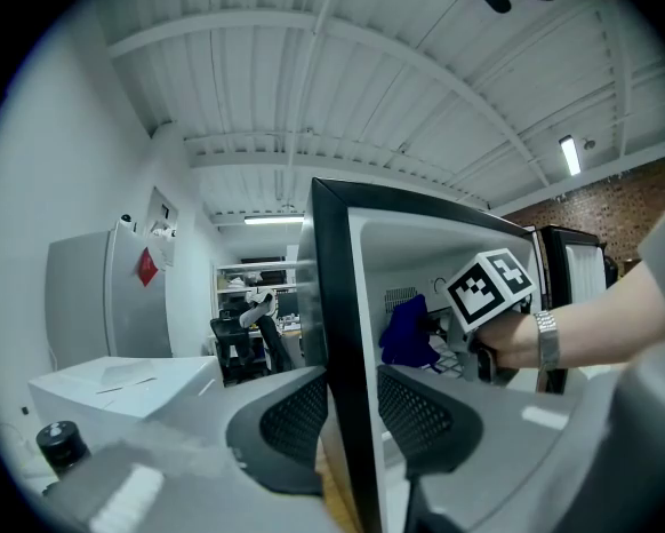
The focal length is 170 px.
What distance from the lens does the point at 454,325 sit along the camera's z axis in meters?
0.191

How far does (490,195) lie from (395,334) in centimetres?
446.8

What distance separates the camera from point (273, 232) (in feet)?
12.417

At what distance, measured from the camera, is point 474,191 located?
272.5 centimetres

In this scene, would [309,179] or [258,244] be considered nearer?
[309,179]

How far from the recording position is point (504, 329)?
135 mm

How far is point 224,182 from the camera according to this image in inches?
91.73

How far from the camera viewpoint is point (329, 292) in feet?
0.307

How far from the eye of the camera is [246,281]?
11.124ft

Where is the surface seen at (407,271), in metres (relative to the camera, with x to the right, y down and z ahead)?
(0.163, 0.010, 0.354)

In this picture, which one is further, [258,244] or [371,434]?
[258,244]

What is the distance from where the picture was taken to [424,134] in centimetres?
164.6

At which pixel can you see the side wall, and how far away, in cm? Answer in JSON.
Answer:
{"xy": [337, 280], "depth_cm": 9.6}

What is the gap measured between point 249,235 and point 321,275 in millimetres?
4105

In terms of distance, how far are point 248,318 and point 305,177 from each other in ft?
6.994

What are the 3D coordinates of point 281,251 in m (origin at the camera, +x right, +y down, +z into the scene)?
(-1.224, -0.376, 4.118)

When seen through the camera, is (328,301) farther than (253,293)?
No

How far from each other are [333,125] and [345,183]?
6.945 feet
